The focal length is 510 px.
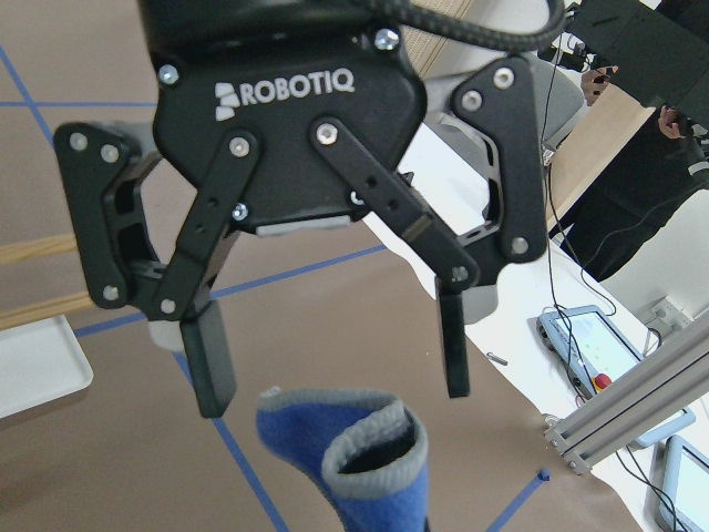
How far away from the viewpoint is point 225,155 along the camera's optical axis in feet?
0.511

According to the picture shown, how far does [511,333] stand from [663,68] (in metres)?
0.624

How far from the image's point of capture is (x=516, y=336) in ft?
3.243

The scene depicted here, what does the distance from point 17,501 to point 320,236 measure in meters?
0.505

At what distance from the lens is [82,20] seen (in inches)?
37.82

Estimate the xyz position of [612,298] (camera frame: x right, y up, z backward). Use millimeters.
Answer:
(645, -86, -1290)

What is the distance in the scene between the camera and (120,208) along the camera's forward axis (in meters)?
0.174

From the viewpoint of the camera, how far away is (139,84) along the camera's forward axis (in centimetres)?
88.7

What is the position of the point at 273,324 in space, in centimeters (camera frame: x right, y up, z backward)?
(-10.3, -7.4, -63.6)

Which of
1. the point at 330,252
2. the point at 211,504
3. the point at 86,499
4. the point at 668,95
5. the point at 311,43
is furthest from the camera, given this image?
the point at 668,95

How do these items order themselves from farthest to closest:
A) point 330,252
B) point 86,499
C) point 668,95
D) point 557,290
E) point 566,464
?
point 557,290
point 668,95
point 330,252
point 566,464
point 86,499

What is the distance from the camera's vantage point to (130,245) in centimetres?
18.0

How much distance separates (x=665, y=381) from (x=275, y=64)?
1.925ft

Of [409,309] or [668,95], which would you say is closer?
[409,309]

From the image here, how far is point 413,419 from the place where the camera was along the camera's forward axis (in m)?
0.149

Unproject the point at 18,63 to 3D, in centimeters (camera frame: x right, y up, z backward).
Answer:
(-52.4, 31.2, -79.1)

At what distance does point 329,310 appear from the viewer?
69.2 centimetres

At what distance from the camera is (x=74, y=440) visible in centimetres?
45.0

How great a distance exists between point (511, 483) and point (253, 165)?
585mm

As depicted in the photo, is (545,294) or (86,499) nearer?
(86,499)

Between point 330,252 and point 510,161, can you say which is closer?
point 510,161

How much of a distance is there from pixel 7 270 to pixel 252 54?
0.519 metres

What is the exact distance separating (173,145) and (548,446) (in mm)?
668
